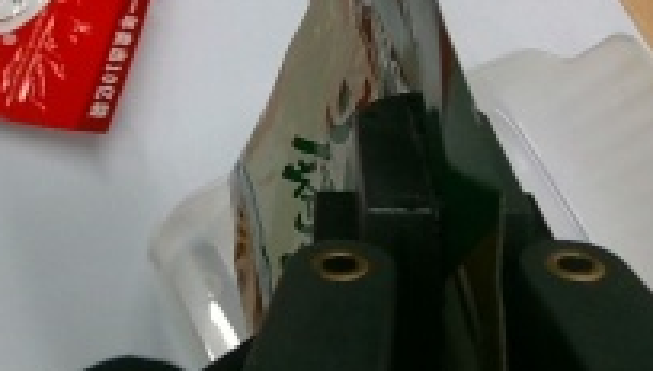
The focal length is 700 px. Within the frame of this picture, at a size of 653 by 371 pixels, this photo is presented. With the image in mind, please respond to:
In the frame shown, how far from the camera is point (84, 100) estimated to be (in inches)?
11.79

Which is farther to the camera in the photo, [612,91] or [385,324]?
[612,91]

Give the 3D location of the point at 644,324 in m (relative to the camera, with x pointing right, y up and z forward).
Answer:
(0.028, -0.012, 0.062)

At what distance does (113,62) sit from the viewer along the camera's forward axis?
0.309 meters

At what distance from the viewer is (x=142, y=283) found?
0.296m

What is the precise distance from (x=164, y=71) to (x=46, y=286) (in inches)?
4.28

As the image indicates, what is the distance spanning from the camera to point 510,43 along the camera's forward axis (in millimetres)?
405

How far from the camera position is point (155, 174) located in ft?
1.025

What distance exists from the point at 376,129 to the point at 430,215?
20 mm

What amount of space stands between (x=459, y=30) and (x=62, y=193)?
0.756ft

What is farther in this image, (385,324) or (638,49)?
(638,49)

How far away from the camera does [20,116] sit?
29.3 cm

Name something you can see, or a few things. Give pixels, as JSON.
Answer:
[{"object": "greenish packet", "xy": [350, 14]}, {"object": "clear plastic container", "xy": [619, 158]}]

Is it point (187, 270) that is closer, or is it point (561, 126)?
point (187, 270)

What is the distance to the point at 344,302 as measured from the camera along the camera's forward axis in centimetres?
6.7

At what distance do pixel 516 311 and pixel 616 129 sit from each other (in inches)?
11.79

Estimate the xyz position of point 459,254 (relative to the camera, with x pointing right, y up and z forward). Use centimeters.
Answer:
(1.6, -0.8, 8.2)

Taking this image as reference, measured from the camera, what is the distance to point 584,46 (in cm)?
42.2
